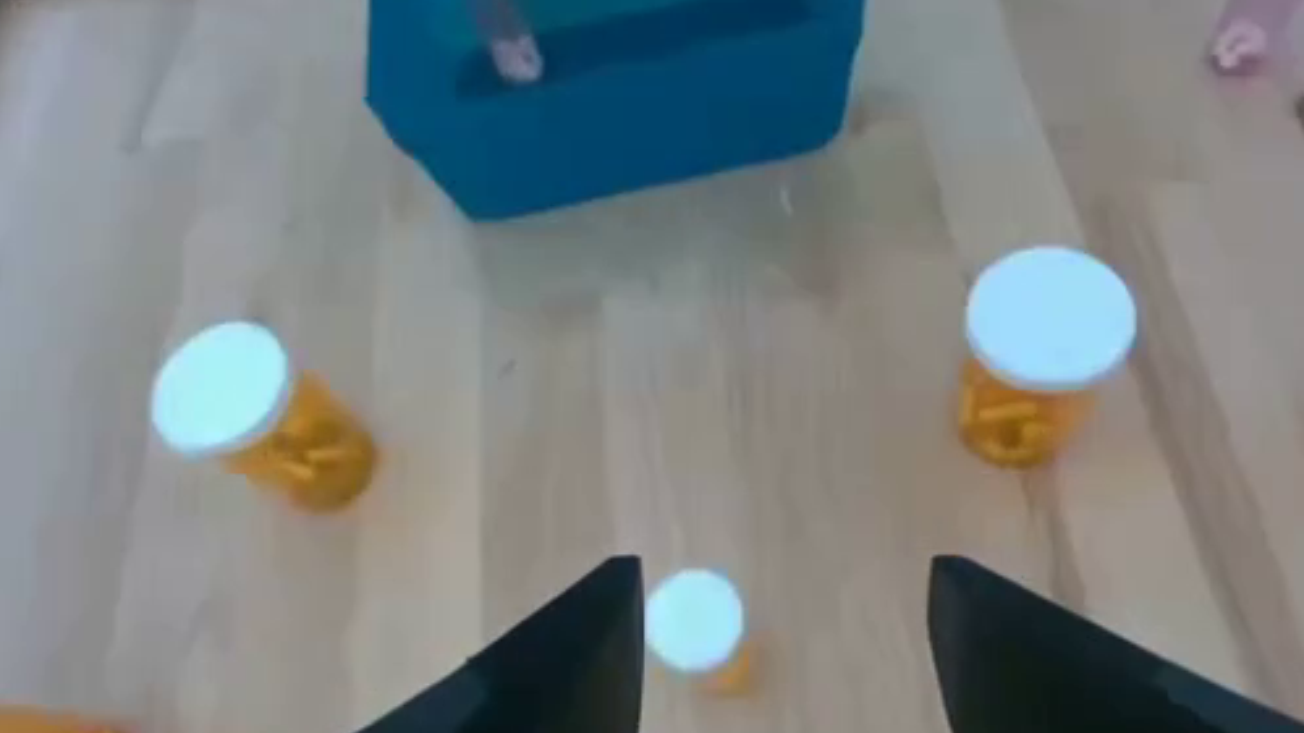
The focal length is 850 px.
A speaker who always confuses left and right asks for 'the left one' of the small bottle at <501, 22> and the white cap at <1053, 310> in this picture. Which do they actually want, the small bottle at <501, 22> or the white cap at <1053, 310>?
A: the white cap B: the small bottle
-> A: the white cap
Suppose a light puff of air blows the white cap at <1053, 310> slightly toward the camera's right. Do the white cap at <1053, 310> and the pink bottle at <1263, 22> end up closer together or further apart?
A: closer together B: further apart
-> A: closer together
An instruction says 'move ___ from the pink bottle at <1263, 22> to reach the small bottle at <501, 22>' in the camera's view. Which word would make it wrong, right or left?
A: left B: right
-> B: right
